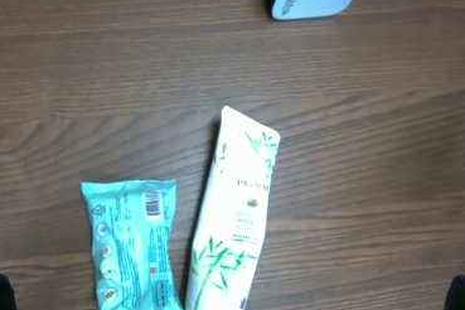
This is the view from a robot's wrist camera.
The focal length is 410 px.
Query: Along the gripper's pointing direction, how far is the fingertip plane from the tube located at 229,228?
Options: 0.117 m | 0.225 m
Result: 0.225 m
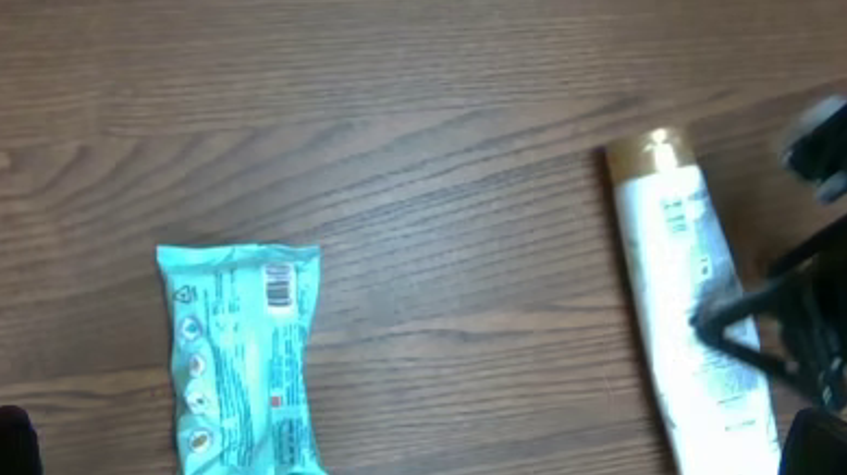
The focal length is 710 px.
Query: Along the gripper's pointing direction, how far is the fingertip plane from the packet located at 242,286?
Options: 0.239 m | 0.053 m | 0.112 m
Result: 0.239 m
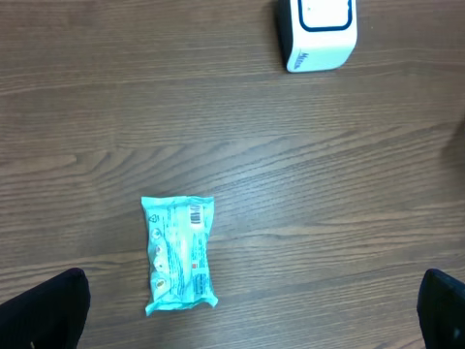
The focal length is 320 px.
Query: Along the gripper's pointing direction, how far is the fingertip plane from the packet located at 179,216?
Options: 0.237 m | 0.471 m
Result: 0.237 m
